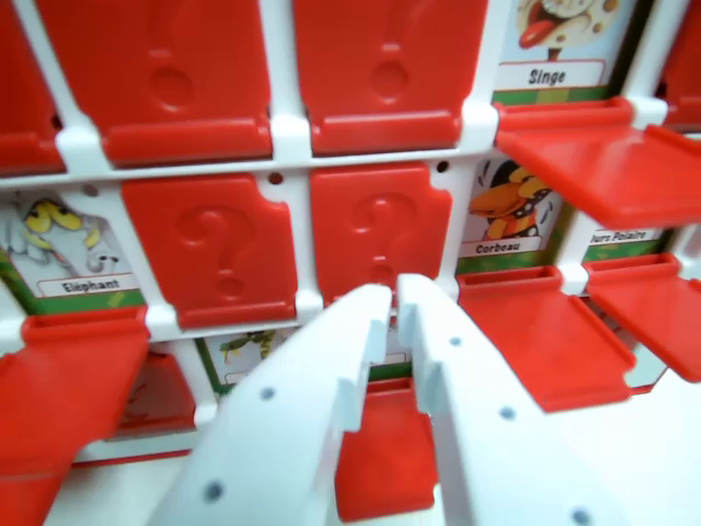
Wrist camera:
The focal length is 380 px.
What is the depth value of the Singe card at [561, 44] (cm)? Roughly 6.5 cm
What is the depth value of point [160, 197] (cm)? Roughly 6.5 cm
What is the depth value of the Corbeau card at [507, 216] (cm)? Roughly 8.7 cm
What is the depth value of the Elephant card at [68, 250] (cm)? Roughly 7.7 cm
